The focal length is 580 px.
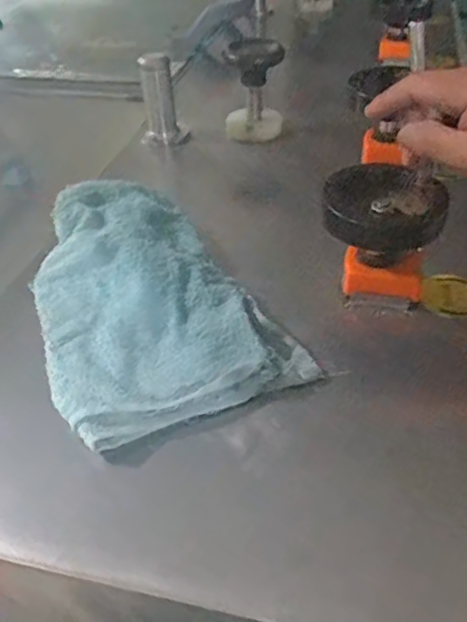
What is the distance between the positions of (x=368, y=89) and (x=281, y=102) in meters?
0.848

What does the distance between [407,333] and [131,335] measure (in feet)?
0.735

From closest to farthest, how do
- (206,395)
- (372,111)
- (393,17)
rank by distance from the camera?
(206,395)
(372,111)
(393,17)

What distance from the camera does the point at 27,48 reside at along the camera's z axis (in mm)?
1051

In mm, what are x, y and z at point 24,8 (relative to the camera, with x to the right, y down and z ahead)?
(-501, -727, 1378)

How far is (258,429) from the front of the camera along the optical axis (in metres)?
0.424

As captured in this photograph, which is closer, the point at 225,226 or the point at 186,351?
the point at 186,351

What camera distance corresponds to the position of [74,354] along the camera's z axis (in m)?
0.445

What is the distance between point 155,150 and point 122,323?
365mm

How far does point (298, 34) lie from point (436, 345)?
0.952 metres

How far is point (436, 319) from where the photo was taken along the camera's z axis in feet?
1.579

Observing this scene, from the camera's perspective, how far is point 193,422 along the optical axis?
0.410 meters

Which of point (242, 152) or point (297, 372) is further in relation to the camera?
point (242, 152)

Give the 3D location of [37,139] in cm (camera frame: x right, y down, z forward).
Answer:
(-33.1, -29.0, 97.5)

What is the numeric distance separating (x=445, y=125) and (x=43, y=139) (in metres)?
0.753

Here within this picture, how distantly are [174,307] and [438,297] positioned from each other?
8.80 inches

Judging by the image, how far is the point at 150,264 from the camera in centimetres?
49.4

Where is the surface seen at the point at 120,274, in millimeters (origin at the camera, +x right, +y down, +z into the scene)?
(-97, -31, 498)

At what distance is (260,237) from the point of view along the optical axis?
0.790 m

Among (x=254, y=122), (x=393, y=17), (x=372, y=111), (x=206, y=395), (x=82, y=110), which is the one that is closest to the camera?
(x=206, y=395)

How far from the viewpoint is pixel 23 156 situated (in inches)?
38.97

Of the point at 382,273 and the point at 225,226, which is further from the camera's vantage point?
the point at 225,226

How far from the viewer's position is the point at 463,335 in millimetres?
475
